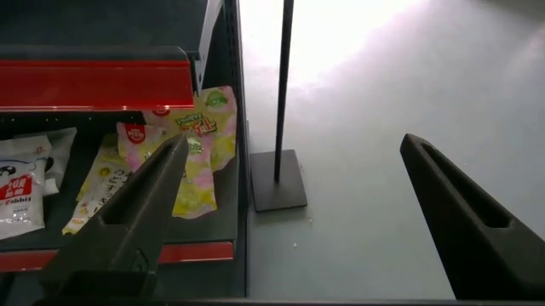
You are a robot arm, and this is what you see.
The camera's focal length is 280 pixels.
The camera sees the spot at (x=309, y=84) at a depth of 1.59 m.
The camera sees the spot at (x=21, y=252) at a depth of 0.53 m.
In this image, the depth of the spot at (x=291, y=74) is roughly 1.61 m.
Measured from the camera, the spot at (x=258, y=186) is 1.16 m away.
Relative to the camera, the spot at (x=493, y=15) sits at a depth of 2.24 m.
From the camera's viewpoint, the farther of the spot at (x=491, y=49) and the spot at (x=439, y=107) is the spot at (x=491, y=49).
